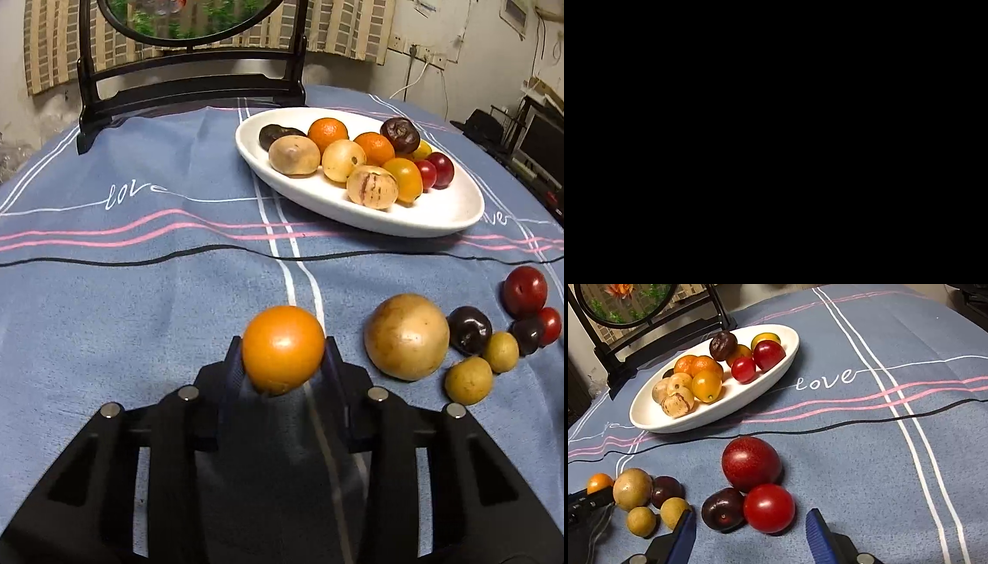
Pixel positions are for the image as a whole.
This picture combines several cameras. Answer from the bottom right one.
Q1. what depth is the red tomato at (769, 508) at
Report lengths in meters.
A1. Roughly 0.135 meters from the viewpoint.

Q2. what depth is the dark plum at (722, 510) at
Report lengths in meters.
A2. Roughly 0.153 meters from the viewpoint.

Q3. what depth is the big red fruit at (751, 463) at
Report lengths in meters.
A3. Roughly 0.152 meters from the viewpoint.

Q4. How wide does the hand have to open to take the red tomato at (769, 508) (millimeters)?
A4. Around 31 millimeters, I'd say.

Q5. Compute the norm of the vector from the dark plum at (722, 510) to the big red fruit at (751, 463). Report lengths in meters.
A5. Somewhere around 0.036 meters.

